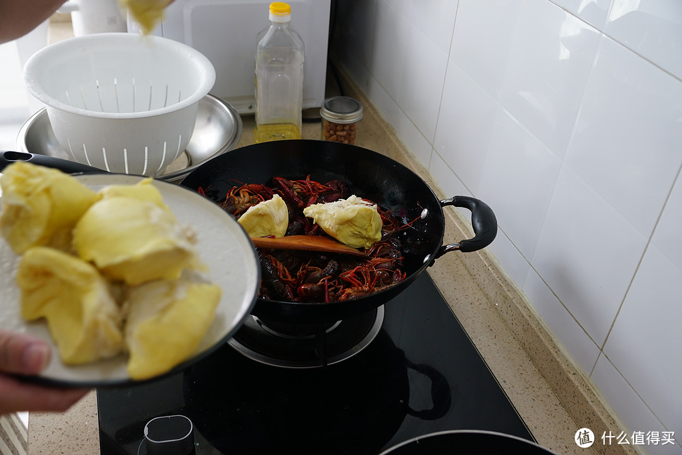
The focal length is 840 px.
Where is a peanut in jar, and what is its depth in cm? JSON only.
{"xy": [340, 119], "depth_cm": 119.8}
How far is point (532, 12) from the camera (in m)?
0.930
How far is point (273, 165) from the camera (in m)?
1.081
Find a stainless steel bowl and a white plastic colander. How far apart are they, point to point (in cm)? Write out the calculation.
Stainless steel bowl: at (196, 152), depth ≈ 119.1 cm
White plastic colander: at (121, 98), depth ≈ 115.1 cm
Difference across the image ≈ 11.9 cm
Depth difference = 119.1 − 115.1 = 4.0 cm
Distance = √(difference across the image² + depth difference²) = √(11.9² + 4.0²) = 12.6 cm
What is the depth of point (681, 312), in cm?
80.5
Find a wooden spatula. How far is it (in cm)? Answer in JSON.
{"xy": [305, 243], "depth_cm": 97.7}
